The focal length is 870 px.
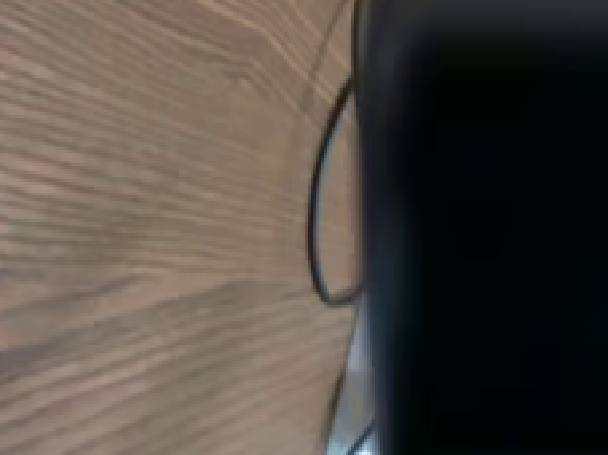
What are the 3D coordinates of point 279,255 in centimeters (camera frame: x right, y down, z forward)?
(-1.0, 1.3, 44.5)

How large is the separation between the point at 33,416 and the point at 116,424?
0.050 m

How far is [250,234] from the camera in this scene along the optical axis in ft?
1.336

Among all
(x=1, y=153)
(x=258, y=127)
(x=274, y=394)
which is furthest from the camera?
(x=274, y=394)

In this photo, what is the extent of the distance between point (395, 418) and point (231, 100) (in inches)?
12.20

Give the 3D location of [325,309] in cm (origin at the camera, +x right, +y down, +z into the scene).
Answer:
(1.5, 4.7, 52.4)

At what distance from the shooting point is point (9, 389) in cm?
28.2

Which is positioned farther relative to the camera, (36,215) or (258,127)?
(258,127)

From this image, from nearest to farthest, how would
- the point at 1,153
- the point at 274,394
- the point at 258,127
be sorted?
the point at 1,153, the point at 258,127, the point at 274,394

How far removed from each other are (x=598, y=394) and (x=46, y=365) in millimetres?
260

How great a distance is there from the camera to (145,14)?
29.5cm

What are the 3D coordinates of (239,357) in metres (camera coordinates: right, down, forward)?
(-0.027, 0.059, 0.430)

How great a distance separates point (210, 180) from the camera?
1.184ft

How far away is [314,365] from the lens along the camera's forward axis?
1.745ft

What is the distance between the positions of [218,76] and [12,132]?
0.353 ft

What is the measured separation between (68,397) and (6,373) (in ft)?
0.119

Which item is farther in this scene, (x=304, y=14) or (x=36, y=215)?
(x=304, y=14)

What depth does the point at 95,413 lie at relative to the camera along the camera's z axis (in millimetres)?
327

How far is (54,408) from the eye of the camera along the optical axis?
305mm

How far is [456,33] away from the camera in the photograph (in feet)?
0.165

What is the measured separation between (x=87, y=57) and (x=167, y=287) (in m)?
0.106

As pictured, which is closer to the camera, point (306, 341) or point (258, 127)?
point (258, 127)

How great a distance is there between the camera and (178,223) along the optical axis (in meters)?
0.348
